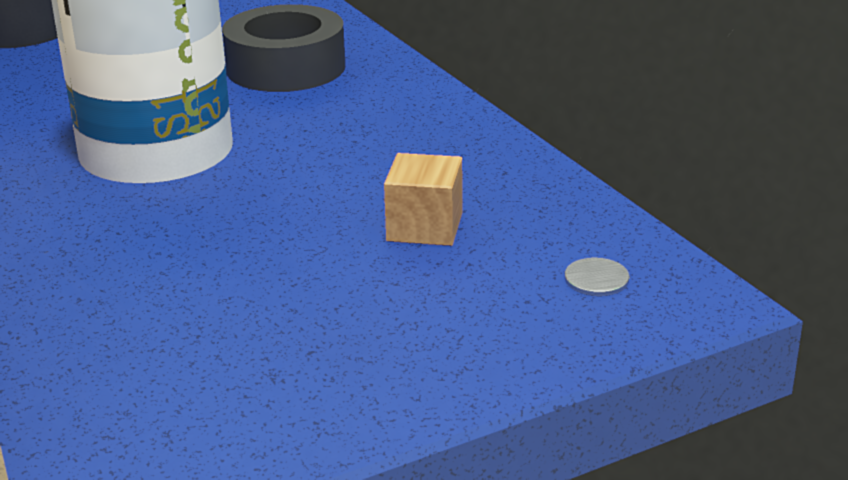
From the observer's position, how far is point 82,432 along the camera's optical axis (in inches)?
13.38

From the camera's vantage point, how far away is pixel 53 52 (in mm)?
570

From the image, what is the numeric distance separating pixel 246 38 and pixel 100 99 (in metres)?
0.095

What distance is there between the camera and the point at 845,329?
82.4 centimetres

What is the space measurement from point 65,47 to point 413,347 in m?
0.172

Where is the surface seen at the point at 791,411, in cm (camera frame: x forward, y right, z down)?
(89.4, 25.1, 11.7)

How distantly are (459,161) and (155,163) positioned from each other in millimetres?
111

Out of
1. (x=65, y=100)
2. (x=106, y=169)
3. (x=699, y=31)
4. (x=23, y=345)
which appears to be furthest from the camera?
(x=699, y=31)

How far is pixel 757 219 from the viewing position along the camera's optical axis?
87.5cm

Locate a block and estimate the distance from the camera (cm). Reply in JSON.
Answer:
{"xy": [423, 199], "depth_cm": 41.2}

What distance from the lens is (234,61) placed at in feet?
1.740

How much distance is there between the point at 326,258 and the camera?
414 mm

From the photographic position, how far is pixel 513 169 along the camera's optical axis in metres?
0.465

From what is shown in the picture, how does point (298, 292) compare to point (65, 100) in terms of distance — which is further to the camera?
point (65, 100)

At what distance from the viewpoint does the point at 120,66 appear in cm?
43.9

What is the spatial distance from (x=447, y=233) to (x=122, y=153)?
0.123m

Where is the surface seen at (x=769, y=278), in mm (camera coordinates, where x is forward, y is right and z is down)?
(879, 232, 26)

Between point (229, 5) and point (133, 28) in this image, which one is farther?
point (229, 5)
